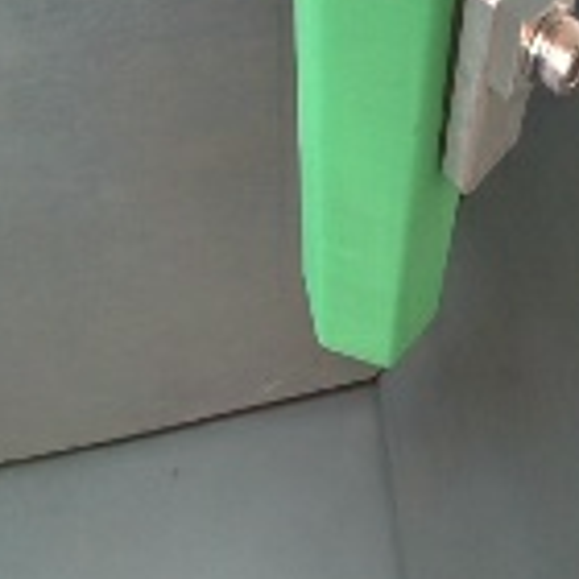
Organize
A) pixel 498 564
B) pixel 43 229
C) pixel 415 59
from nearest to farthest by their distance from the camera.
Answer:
1. pixel 415 59
2. pixel 498 564
3. pixel 43 229

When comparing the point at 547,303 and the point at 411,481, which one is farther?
the point at 411,481

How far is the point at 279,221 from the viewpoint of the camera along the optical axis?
0.321 m

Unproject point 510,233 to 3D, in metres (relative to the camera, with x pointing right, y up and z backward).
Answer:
(0.102, 0.019, -0.289)

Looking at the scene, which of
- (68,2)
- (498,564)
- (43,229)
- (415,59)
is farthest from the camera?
(43,229)

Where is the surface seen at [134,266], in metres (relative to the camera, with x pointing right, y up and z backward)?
(-0.074, 0.009, -0.325)

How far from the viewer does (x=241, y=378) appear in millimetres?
338

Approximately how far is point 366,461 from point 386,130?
8.29 inches

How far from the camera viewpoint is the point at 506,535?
0.260m

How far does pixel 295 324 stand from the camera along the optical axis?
0.333 meters

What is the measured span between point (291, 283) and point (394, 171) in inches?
7.11

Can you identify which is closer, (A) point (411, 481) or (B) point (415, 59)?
(B) point (415, 59)

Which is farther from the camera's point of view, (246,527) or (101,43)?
(246,527)

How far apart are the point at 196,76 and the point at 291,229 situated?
2.80 inches

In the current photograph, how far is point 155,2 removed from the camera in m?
0.299

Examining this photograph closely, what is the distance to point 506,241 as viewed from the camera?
29.0cm

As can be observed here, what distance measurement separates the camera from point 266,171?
315mm

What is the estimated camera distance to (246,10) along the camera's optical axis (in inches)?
11.80

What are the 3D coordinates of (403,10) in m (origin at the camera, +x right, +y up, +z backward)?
(0.022, 0.041, -0.123)

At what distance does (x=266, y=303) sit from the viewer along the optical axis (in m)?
0.330

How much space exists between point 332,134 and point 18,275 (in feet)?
0.741

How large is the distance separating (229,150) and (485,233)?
0.126 meters

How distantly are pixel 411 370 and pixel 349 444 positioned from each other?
44 millimetres
